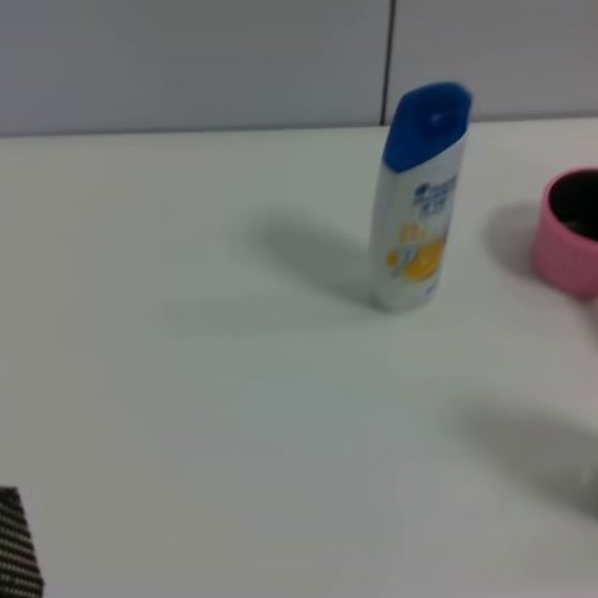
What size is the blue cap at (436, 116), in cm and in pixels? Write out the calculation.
Physical size: about 5.4 cm
Edges: (386, 142), (471, 99)
Size in pixels = sqrt((471 - 386)^2 + (142 - 99)^2) = 95 px
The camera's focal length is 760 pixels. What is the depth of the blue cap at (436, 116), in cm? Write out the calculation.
Depth = focal length * physical size / size in pixels = 760 * 5.4 / 95 = 43.2 cm
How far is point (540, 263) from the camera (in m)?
0.576
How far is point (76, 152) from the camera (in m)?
0.664
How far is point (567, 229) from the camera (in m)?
0.537
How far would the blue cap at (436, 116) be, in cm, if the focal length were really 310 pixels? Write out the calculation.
Depth = focal length * physical size / size in pixels = 310 * 5.4 / 95 = 17.6 cm
